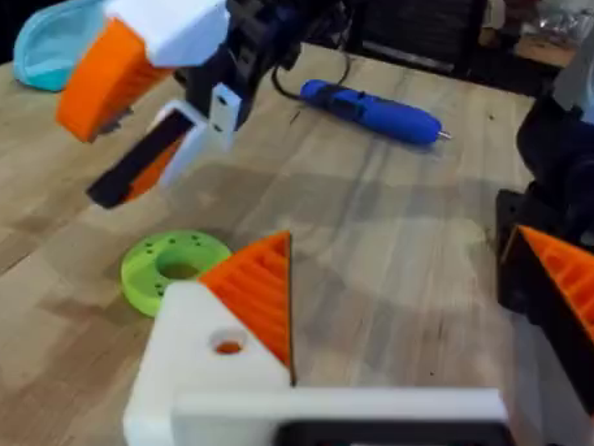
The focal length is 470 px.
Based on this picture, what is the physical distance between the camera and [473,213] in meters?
0.531

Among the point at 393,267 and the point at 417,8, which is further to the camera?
the point at 417,8

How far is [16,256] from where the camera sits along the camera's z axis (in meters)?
0.381

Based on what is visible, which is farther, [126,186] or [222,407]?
[126,186]

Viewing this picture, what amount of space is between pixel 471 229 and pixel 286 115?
0.994 ft

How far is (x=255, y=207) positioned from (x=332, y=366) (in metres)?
0.196

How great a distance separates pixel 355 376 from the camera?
0.337 meters

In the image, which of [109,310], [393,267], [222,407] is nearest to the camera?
[222,407]

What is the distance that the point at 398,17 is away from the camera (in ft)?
5.594

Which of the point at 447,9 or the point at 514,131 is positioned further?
the point at 447,9

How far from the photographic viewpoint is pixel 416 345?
0.368 metres

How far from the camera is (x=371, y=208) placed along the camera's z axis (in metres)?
0.509

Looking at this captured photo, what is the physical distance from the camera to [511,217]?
0.499 meters

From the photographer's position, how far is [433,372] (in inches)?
13.79

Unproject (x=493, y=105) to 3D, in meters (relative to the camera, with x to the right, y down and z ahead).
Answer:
(0.331, -0.197, 0.807)

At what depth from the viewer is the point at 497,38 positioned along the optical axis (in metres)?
1.457

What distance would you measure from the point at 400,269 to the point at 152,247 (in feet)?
0.724

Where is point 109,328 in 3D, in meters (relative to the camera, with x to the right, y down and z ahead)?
(-0.135, 0.076, 0.338)

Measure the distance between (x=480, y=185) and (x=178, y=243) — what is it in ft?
1.248

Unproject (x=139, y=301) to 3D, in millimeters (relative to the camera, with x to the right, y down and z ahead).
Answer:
(-116, 57, 345)

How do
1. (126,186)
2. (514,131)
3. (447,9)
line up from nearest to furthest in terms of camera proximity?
1. (126,186)
2. (514,131)
3. (447,9)

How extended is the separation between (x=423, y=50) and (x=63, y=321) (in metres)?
1.650

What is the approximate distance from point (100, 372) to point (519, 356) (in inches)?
12.22
